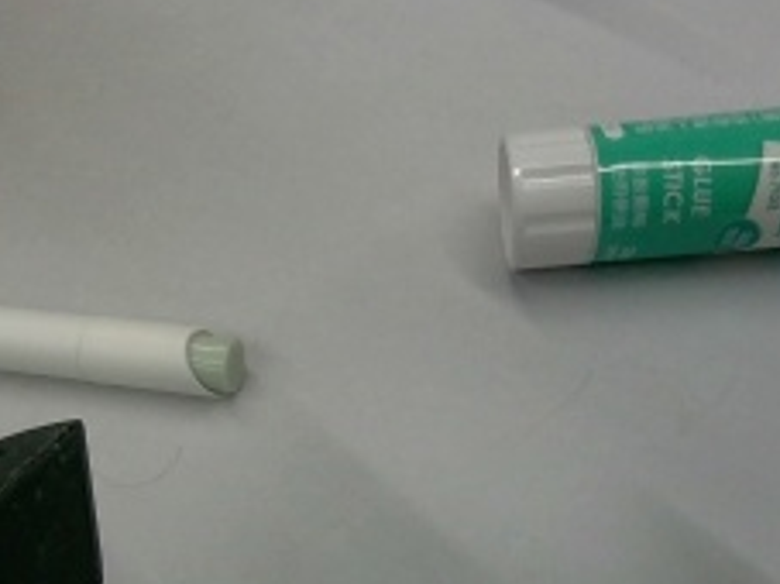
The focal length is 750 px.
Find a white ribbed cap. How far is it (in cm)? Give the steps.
Pixel: (544, 159)
Endpoints: (548, 132), (548, 266)
Size in the image = 266 - 132 = 134 px
Real size ≈ 2.3 cm
Depth = focal length * real size / size in the image = 750 * 2.3 / 134 = 12.9 cm
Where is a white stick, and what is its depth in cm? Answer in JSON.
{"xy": [101, 348], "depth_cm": 13.5}
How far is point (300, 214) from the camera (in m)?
0.160
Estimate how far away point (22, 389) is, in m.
0.145
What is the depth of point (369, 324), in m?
0.145
